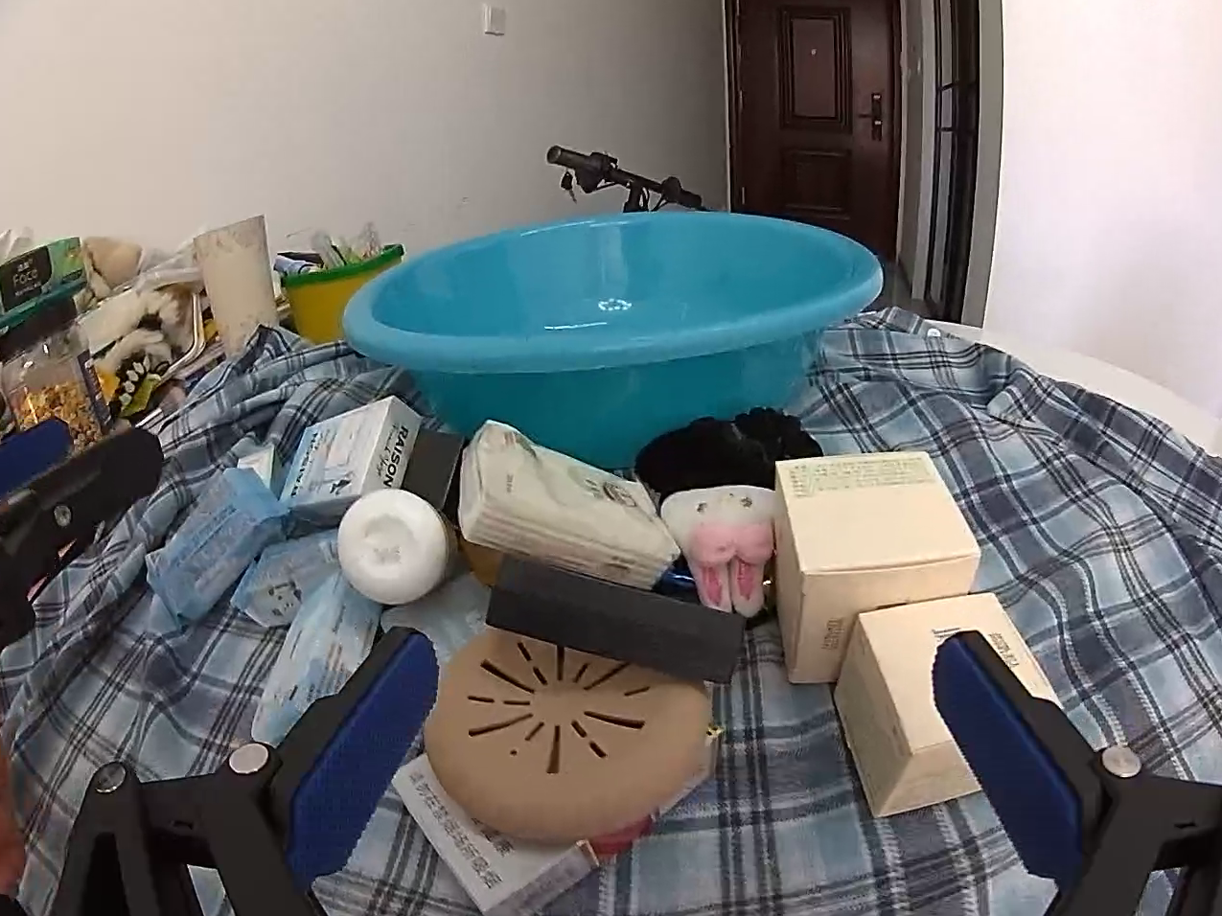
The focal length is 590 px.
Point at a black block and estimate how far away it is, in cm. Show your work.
Position in the image: (617, 618)
Edges: (493, 590), (739, 653)
Apparent size = sqrt((739 - 493)^2 + (653 - 590)^2) = 254 px
True size: about 6.7 cm
Depth = focal length * true size / apparent size = 590 * 6.7 / 254 = 15.6 cm
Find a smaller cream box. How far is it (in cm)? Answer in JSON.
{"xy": [914, 709], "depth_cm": 13.6}
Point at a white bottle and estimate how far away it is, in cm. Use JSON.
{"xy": [394, 548], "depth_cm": 17.6}
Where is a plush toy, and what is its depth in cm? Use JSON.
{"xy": [727, 541], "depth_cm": 21.0}
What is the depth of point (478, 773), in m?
0.129
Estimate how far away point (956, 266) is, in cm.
228.7
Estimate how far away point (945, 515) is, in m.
0.176
